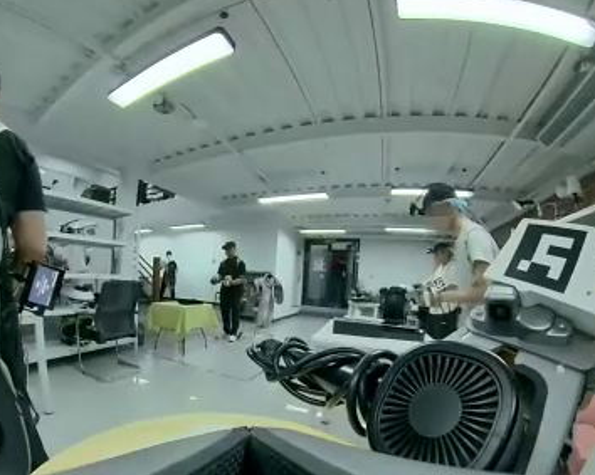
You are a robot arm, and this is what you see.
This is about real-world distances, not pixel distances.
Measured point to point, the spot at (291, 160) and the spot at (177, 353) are 3.41 meters apart.
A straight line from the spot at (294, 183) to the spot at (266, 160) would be 1.09 meters long.
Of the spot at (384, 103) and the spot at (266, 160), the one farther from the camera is the spot at (266, 160).
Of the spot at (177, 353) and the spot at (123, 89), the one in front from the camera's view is the spot at (123, 89).
